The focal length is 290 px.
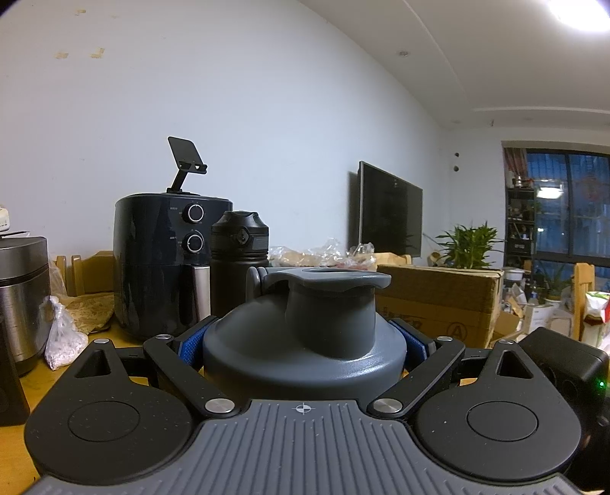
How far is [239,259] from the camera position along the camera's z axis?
12.50 inches

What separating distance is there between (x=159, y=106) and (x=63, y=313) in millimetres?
776

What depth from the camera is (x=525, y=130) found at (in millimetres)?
2345

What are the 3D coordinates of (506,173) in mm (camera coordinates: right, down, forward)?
(2401, -982, 2617)

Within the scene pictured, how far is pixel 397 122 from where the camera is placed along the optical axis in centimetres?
202.0

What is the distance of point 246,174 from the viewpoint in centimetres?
112.3

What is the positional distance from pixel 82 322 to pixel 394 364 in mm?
660

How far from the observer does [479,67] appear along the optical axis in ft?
5.273

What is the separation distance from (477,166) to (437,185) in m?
0.660

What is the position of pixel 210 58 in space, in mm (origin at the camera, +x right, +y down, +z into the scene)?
(-377, -812, 910)

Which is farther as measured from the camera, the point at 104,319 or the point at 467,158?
the point at 467,158

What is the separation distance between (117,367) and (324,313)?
0.236 ft

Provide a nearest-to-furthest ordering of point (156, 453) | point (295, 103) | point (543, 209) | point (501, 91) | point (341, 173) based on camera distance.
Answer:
point (156, 453), point (295, 103), point (341, 173), point (501, 91), point (543, 209)

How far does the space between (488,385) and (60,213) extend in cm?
98.6

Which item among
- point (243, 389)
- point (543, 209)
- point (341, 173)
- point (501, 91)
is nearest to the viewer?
point (243, 389)

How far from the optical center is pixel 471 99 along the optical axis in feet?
6.990

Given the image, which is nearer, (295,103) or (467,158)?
(295,103)

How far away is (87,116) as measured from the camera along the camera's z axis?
631 millimetres

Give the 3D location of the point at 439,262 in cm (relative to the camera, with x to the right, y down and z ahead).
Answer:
(119.8, 4.6, 228.4)

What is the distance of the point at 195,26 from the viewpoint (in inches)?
32.32

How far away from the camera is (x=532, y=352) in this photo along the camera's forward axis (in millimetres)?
157

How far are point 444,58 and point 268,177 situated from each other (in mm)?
1796

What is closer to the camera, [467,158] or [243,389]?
[243,389]
